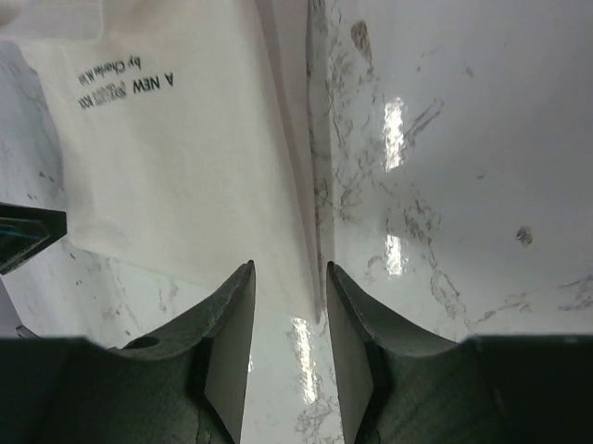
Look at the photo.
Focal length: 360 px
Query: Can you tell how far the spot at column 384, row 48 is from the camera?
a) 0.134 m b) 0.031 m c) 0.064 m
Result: a
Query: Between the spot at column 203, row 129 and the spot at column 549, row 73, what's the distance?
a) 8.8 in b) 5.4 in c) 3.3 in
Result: b
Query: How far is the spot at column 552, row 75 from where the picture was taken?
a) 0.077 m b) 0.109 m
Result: b
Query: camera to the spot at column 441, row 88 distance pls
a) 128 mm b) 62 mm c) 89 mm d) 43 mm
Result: a
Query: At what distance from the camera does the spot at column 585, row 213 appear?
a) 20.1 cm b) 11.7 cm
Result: b
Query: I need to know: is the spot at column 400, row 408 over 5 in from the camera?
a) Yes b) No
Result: b
